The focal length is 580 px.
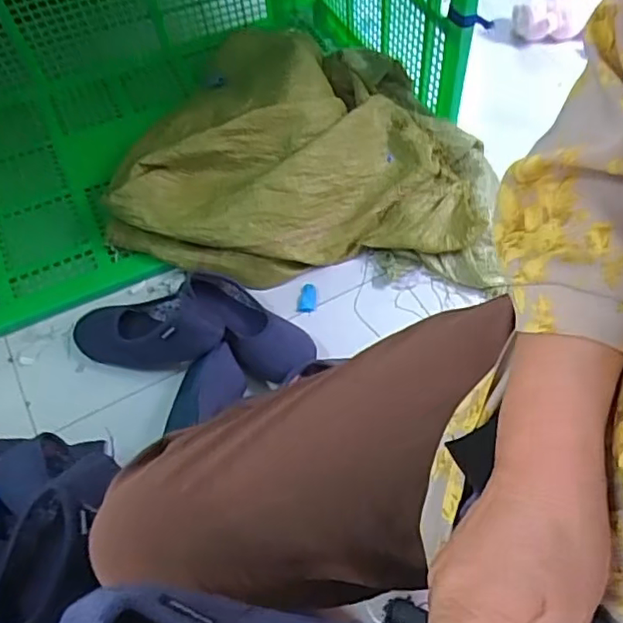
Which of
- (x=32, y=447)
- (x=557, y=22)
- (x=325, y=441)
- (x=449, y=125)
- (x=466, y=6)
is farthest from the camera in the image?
(x=557, y=22)

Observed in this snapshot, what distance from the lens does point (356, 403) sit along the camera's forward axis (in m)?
0.362

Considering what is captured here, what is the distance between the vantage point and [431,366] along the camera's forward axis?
37.7cm

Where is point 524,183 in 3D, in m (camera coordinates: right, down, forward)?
(0.114, -0.068, 0.304)

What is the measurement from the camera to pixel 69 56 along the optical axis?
4.108 feet

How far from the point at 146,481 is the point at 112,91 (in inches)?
44.56

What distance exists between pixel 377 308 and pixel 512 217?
25.38 inches

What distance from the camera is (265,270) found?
986 millimetres

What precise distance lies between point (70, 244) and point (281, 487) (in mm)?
846

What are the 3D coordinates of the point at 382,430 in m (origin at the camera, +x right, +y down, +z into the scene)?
(0.044, 0.073, 0.351)

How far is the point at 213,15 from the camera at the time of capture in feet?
4.353

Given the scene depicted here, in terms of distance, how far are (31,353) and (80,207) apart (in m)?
0.284

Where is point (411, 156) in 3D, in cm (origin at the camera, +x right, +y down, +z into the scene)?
(17.5, -26.8, 101.1)

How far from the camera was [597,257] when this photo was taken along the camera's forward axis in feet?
0.877

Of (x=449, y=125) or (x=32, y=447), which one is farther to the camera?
(x=449, y=125)

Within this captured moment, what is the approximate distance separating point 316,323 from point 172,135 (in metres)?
0.402

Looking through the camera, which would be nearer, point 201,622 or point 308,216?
point 201,622

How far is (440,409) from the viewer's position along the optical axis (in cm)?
35.2

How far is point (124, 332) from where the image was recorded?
3.130 ft

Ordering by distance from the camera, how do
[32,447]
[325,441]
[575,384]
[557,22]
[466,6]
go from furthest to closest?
[557,22] > [466,6] > [32,447] > [325,441] > [575,384]

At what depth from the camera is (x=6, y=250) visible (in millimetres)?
1069

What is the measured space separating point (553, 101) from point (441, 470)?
123.6 centimetres
